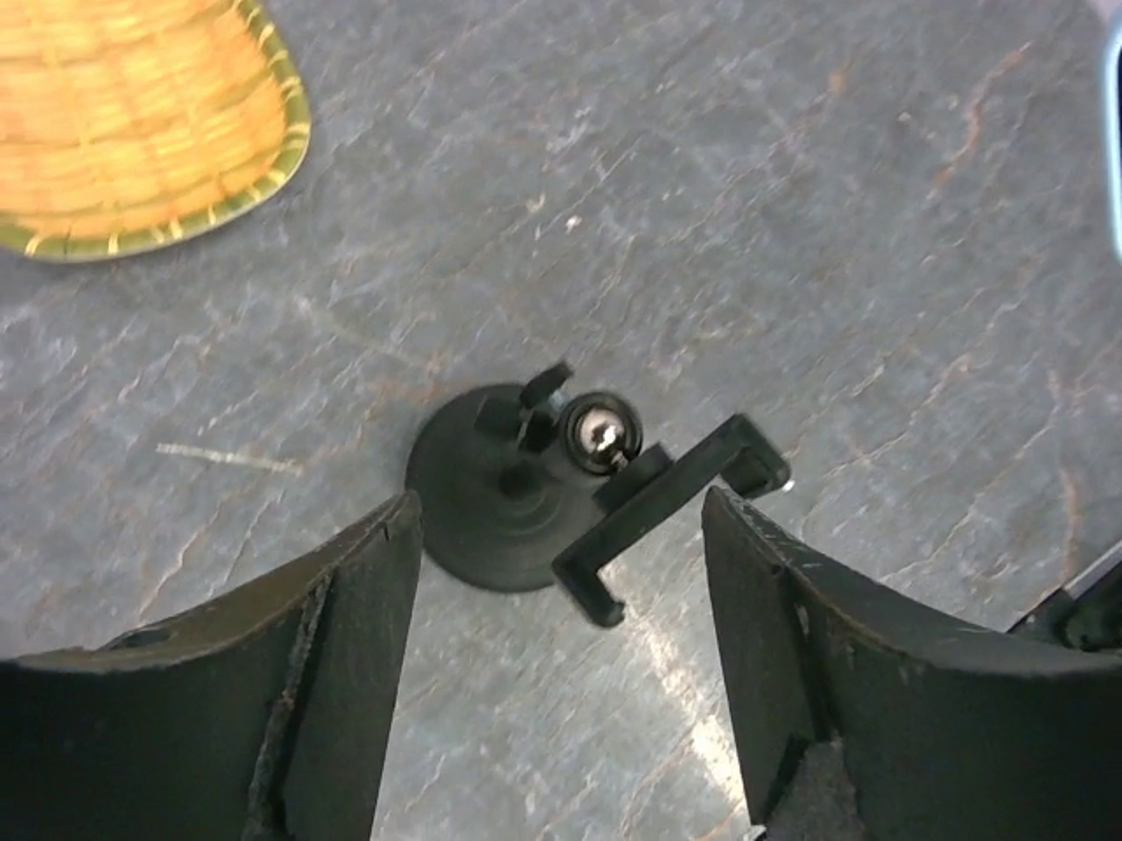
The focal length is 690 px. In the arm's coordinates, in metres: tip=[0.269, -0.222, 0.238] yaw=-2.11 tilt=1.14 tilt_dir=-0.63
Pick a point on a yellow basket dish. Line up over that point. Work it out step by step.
Yellow basket dish: pixel (153, 114)
Where the gripper would land: (481, 561)
Gap right in the picture ≈ -0.183 m
Gap up in the picture ≈ 0.231 m
Picture right, in the arm's axes = (cos(yaw), sin(yaw)) = (cos(-2.11), sin(-2.11)) = (-0.513, -0.858)
Picture up, in the arm's axes = (-sin(yaw), cos(yaw)) = (0.858, -0.513)
Move = gap right × picture right + gap up × picture up = -0.183 × (-0.513, -0.858) + 0.231 × (0.858, -0.513) = (0.292, 0.039) m
Goal = tip + move = (0.269, -0.222) + (0.292, 0.039) = (0.561, -0.183) m
Distance to move = √(0.292² + 0.039²) = 0.295 m
Lined up to begin with (within 0.02 m)? 0.295 ≥ 0.02, so no
